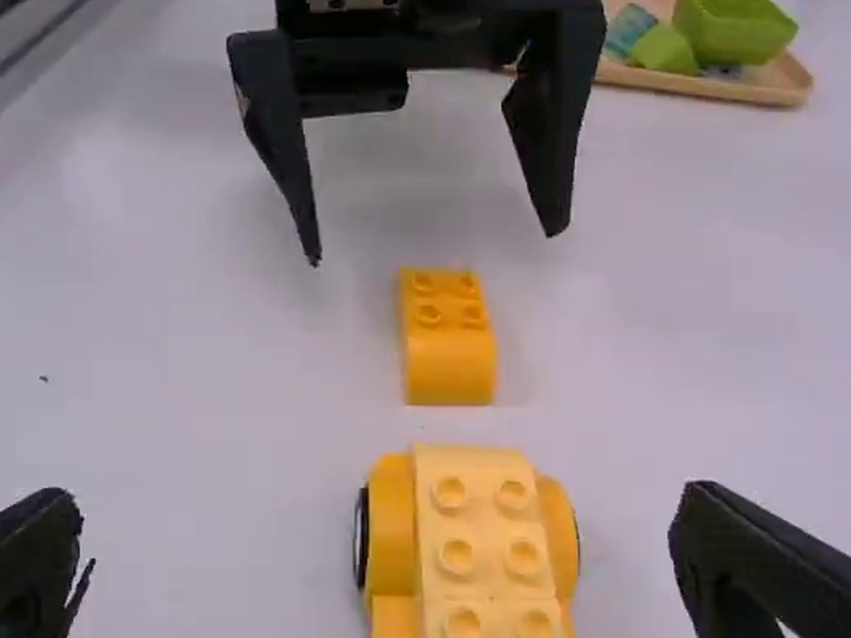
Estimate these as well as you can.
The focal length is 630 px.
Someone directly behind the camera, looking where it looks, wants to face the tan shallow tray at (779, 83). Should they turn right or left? Right
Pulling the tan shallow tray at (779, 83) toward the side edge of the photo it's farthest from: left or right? Left
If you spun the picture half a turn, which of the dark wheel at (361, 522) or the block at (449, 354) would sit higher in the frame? The dark wheel
